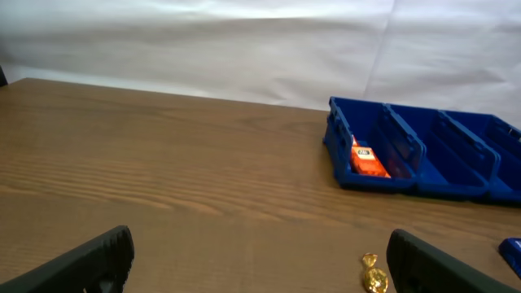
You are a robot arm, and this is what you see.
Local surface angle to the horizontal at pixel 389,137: 85°
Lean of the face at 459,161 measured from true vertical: 10°
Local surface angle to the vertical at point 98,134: 90°
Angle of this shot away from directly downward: 58°
